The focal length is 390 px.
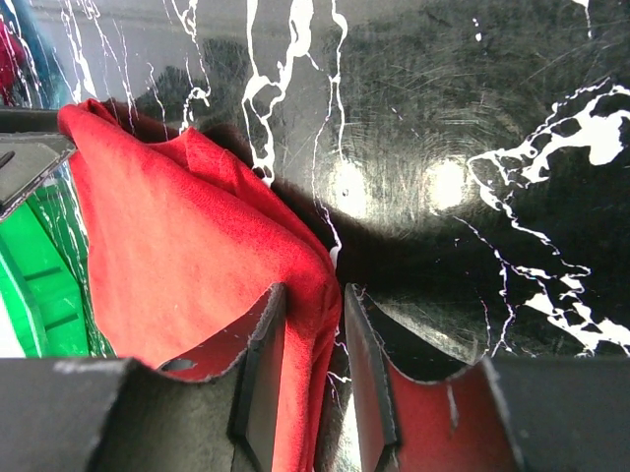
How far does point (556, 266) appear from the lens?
101 millimetres

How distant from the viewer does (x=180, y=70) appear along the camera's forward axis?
0.19 m

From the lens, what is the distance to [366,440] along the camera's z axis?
92 mm

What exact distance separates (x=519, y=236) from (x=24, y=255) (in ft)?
1.92

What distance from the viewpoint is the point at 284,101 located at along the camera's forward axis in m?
0.15

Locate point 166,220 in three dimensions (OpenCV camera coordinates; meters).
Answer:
(-0.079, -0.010, 0.200)

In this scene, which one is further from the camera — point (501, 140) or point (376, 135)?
point (376, 135)

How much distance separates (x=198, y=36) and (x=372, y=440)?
17.8cm

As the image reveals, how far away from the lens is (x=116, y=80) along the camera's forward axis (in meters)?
0.25

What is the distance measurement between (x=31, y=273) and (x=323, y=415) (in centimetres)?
45.9

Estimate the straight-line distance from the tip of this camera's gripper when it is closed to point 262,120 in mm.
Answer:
75

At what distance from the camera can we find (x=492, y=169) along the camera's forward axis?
10.5 centimetres

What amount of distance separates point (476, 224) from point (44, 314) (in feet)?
1.76

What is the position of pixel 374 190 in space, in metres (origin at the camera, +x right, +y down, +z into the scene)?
(0.019, -0.017, 0.134)

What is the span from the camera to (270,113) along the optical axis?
15.8 centimetres

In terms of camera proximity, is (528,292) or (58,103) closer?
(528,292)

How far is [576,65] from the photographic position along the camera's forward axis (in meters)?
0.09

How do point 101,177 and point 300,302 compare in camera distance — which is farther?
point 101,177

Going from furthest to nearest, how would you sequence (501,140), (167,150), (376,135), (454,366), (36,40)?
(36,40)
(167,150)
(376,135)
(501,140)
(454,366)

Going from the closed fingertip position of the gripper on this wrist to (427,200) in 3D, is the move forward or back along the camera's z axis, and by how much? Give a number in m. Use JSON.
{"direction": "back", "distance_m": 0.028}

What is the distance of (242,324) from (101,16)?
0.773 ft

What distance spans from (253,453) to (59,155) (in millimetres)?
266

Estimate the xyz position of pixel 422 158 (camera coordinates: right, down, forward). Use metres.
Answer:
(0.032, -0.025, 0.118)

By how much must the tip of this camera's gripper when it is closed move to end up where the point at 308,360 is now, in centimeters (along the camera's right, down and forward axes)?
(-0.2, 2.9, 0.5)

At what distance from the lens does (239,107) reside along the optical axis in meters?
0.17

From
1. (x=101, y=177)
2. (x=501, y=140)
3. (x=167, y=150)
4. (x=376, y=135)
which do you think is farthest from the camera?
(x=101, y=177)

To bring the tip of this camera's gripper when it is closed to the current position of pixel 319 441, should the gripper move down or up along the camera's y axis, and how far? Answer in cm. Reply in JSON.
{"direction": "down", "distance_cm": 9.1}
